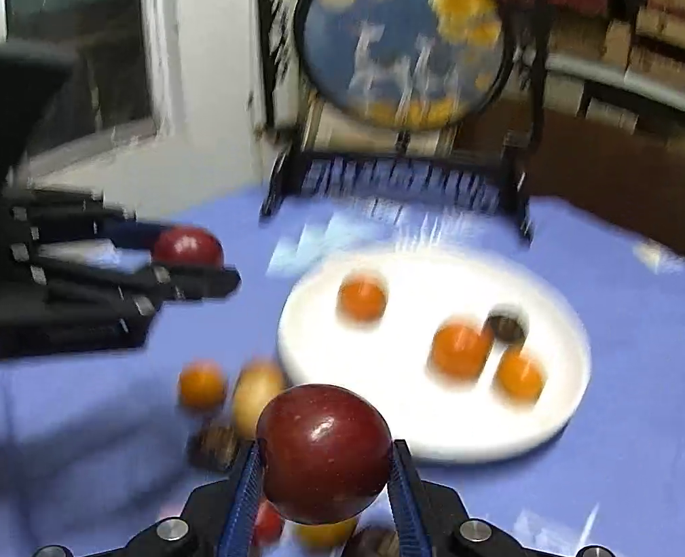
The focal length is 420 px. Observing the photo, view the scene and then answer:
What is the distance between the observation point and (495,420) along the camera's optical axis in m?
0.28

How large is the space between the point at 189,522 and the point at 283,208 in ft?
1.96

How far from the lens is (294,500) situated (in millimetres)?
97

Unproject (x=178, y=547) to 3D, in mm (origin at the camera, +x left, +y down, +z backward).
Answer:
(30, 48, -60)

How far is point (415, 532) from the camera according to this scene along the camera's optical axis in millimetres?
72

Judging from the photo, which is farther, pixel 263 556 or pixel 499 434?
pixel 499 434

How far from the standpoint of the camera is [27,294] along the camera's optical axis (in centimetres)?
11.1

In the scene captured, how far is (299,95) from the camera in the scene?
164.4 cm

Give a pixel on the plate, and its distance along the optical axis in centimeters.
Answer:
(554,420), 24.6 centimeters

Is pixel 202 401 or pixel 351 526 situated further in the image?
pixel 202 401

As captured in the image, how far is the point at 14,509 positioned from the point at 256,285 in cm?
32.6

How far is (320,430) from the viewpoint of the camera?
0.10 meters

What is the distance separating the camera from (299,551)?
0.20 m

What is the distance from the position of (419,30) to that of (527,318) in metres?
0.41

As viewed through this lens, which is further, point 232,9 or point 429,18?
point 232,9

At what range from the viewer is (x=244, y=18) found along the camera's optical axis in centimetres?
132.8

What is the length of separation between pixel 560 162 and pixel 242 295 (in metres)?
1.10

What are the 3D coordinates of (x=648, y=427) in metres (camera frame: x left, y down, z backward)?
(-0.258, 0.111, -0.264)
